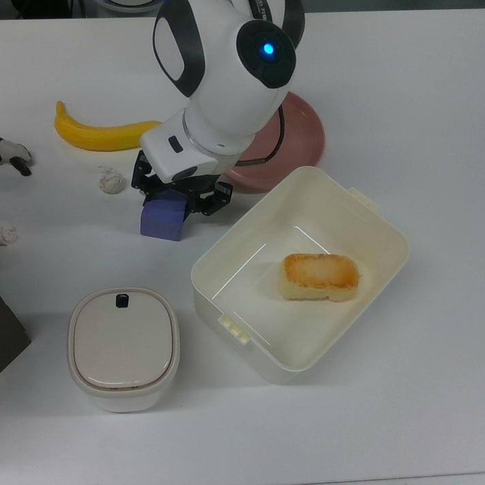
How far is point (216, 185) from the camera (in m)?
0.824
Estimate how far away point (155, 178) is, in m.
0.848
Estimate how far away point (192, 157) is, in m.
0.695
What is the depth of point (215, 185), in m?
0.824
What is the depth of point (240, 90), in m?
0.600
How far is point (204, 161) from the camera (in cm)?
69.6
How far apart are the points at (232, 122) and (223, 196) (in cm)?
20.0
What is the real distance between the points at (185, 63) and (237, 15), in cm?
7.1
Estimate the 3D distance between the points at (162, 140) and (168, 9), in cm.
14.2
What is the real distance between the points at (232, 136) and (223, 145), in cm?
2.3
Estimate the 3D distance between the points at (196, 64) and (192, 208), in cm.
27.3
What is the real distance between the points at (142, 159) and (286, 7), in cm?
26.2
